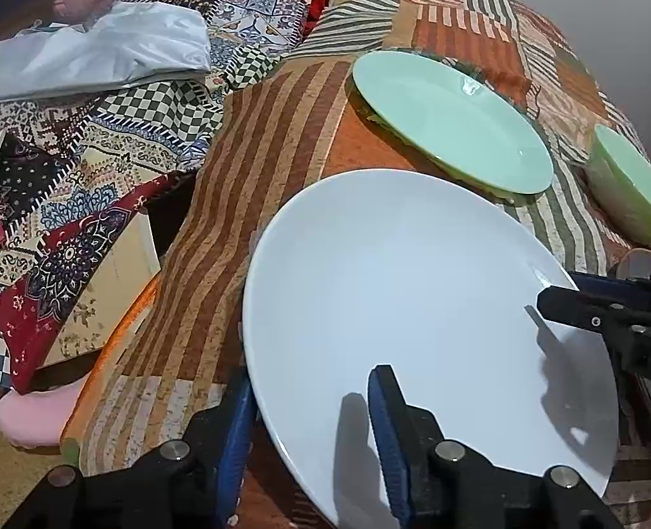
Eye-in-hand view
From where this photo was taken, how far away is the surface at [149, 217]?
32.8 cm
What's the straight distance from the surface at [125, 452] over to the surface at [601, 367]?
24.4 cm
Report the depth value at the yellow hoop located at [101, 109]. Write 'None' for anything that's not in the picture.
None
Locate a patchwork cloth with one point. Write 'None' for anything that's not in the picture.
[93, 156]
